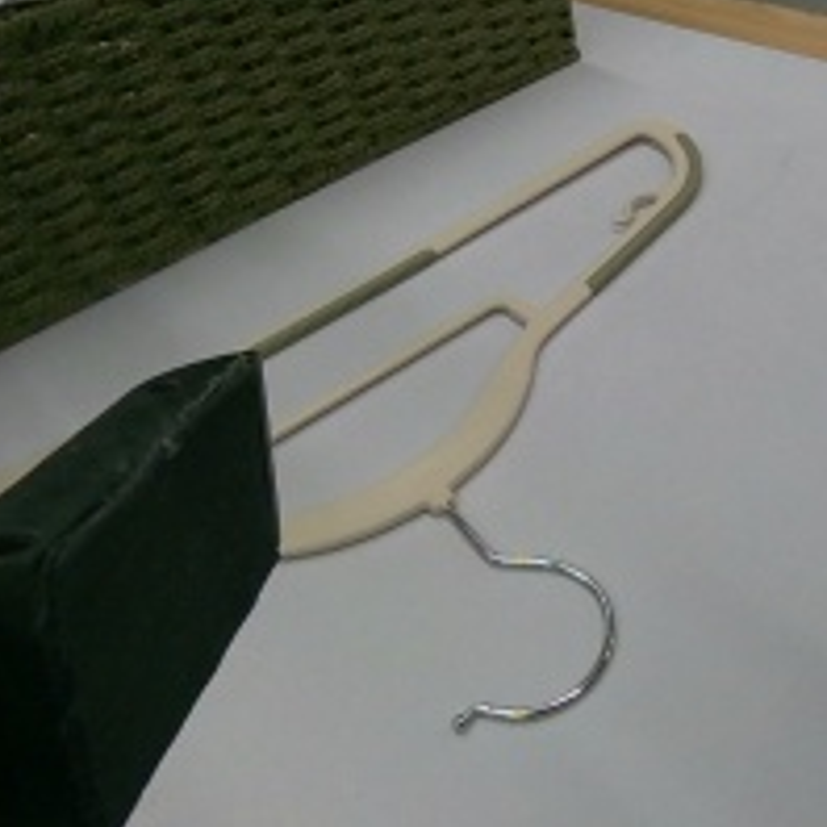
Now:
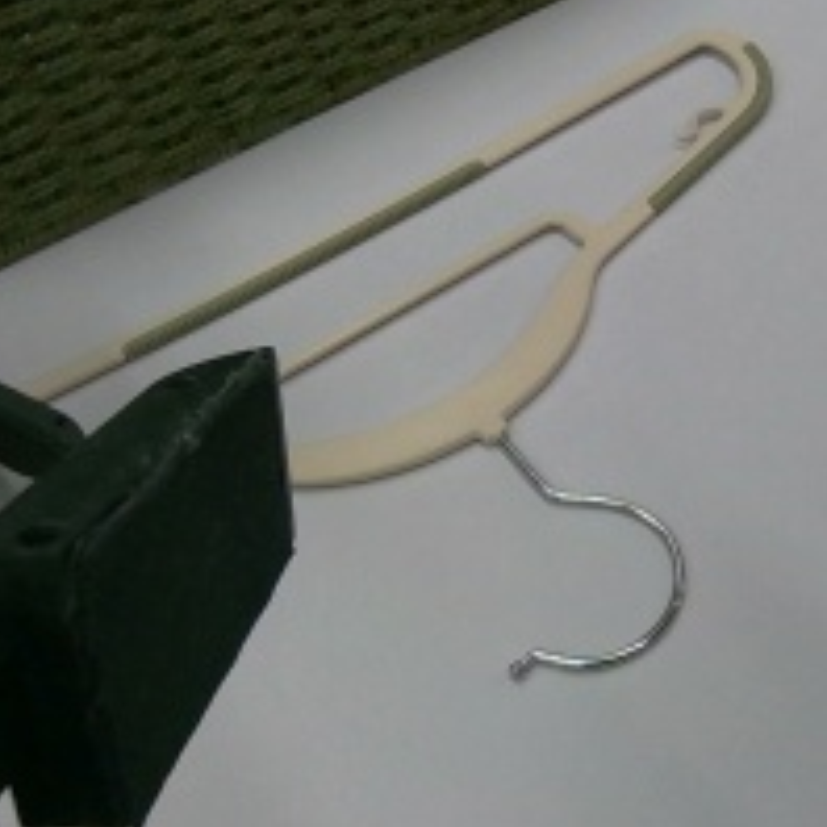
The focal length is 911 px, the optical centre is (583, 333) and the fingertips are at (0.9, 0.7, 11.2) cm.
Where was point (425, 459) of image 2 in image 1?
[376, 530]
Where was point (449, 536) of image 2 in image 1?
[397, 602]
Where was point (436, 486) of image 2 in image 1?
[385, 556]
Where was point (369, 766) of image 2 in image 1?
[318, 819]
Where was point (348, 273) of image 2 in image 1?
[309, 357]
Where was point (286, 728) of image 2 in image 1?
[237, 788]
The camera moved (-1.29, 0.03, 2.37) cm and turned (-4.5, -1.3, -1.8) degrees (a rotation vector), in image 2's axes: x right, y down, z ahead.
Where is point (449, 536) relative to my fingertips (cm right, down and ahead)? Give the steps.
In image 1: (397, 602)
Lens distortion: small
Without the rotation = (397, 602) rotated by (4.5, 1.3, 1.8) degrees = (415, 519)
Shift in x = 415 - 449 = -34 px
Pixels from centre = 415 - 583 = -168 px
Depth = (focal length * move right - pixels from centre * move ahead) / shift = (911 * (-1.29) - (-168) * 2.37) / (-34) = (-1175.19 - (-398.16)) / (-34) = -777.03 / (-34) = 22.9 cm
Right of the camera = (x - centre x) * depth / focal length = (449 - 583) * 22.9 / 911 = -3.4 cm
Down from the camera = (y - centre y) * depth / focal length = (536 - 333) * 22.9 / 911 = 5.1 cm
Offset = (right, down, depth) - fingertips = (-3.4, 5.1, 22.9) - (0.9, 0.7, 11.2) = (-4.3, 4.4, 11.7) cm
Between the fingers? no
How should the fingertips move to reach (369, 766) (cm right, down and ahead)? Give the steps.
In image 1: (318, 819)
Lens distortion: small
Without the rotation = (318, 819) rotated by (4.5, 1.3, 1.8) degrees = (336, 720)
Shift in y = 720 - 766 = -46 px
Pixels from centre = 720 - 333 = 387 px
Depth = (focal length * move down - pixels from centre * move ahead) / shift = (911 * 0.03 - 387 * 2.37) / (-46) = (27.33 - 917.19) / (-46) = -889.86 / (-46) = 19.3 cm
Right of the camera = (x - centre x) * depth / focal length = (369 - 583) * 19.3 / 911 = -4.5 cm
Down from the camera = (y - centre y) * depth / focal length = (766 - 333) * 19.3 / 911 = 9.2 cm
Offset = (right, down, depth) - fingertips = (-4.5, 9.2, 19.3) - (0.9, 0.7, 11.2) = (-5.4, 8.5, 8.1) cm
Between the fingers? no
